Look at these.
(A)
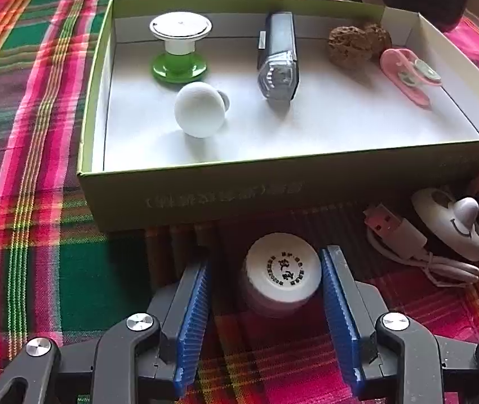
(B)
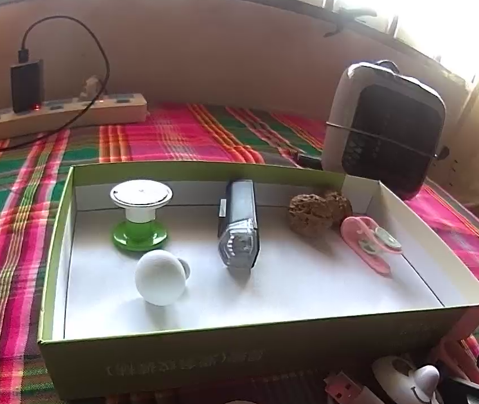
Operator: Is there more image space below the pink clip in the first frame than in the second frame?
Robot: Yes.
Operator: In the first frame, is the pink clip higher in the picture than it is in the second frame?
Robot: Yes.
